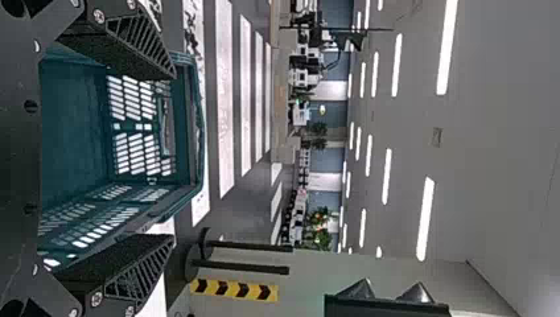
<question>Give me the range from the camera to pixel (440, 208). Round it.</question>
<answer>Looks like 3.62 meters.</answer>
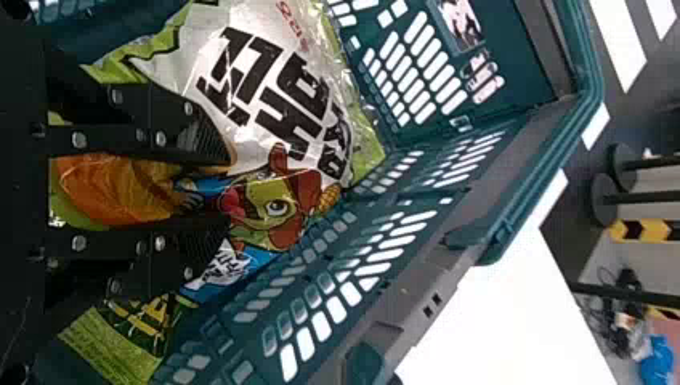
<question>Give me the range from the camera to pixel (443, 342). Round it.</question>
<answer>Looks like 0.34 meters.</answer>
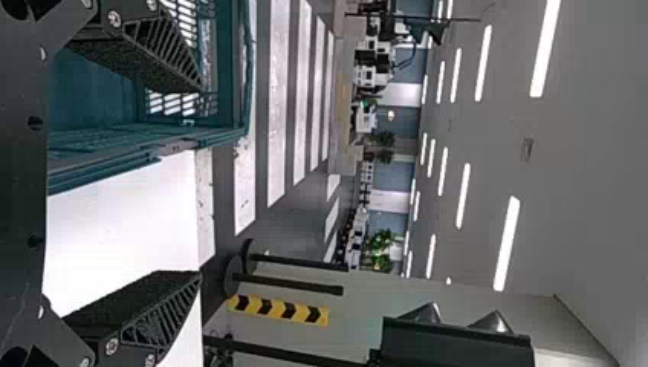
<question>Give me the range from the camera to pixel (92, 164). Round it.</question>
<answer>Looks like 0.22 meters.</answer>
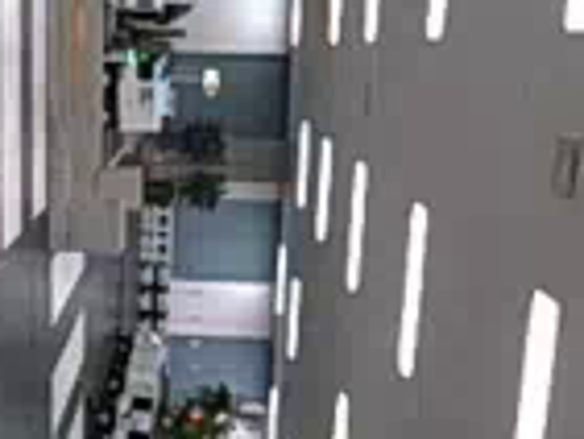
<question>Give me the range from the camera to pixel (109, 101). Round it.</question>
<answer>Looks like 8.88 meters.</answer>
